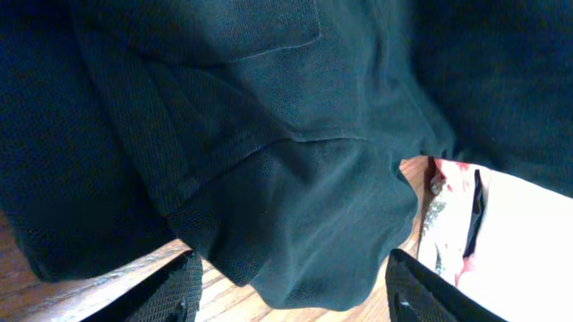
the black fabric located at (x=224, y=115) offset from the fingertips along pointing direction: 3cm.
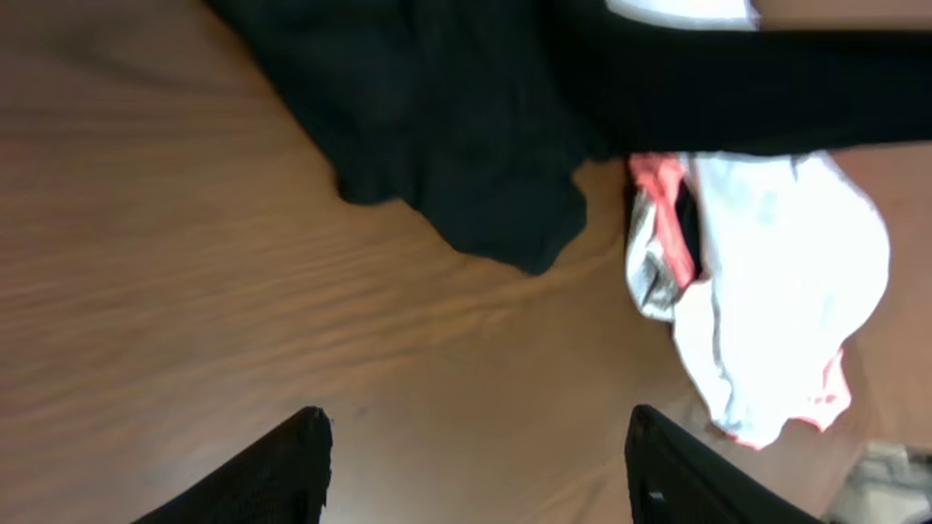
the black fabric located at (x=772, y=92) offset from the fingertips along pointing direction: 24cm.
